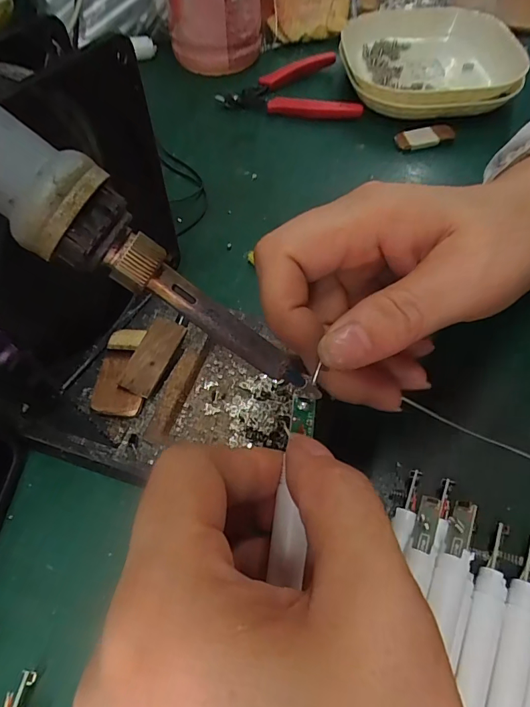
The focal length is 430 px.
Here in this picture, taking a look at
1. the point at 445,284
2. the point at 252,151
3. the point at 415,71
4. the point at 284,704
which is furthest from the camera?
the point at 415,71

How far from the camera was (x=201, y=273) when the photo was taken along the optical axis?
26.5 cm

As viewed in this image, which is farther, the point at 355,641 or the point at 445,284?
the point at 445,284

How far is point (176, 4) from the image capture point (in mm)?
353

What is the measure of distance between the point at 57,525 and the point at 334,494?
144mm

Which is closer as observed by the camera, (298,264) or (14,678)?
(298,264)

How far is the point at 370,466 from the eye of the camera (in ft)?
0.670

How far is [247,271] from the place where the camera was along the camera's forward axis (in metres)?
0.271

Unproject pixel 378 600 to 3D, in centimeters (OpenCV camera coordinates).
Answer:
(2.3, 5.0, 8.7)

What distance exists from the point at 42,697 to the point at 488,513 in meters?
0.192

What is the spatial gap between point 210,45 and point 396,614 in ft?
1.393

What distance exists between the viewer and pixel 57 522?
0.192 metres

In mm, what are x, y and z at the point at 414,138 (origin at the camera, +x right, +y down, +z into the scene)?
(114, -164, 332)

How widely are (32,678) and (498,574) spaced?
17.8cm

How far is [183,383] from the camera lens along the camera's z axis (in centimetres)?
21.4

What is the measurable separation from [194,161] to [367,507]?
29.5 cm

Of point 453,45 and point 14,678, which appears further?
point 453,45

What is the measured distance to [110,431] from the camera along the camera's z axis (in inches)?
7.83

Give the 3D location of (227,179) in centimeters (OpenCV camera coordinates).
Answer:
(-2.7, -12.6, 31.4)

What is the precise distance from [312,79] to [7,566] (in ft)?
1.380

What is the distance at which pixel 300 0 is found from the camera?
40.7 centimetres

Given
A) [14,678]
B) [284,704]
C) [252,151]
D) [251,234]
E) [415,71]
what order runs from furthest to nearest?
[415,71]
[252,151]
[251,234]
[14,678]
[284,704]

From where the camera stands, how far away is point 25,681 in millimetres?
155
